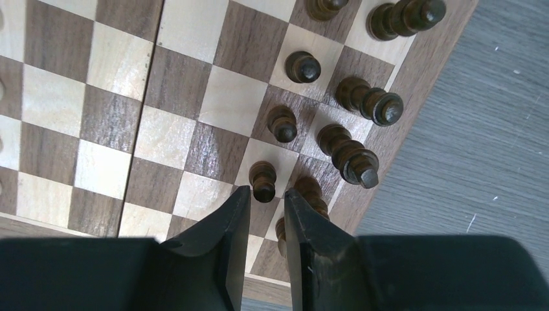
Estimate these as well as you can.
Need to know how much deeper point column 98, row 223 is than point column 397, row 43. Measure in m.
Roughly 0.030 metres farther from the camera.
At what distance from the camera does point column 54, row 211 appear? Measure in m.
Maybe 0.167 metres.
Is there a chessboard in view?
Yes, there is.
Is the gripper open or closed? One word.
Open
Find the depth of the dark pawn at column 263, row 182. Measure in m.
The camera is 0.145 metres from the dark pawn at column 263, row 182.
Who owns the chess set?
I can't tell from the photo who owns it.
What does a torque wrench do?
It tightens a bolt or nut to a set torque.
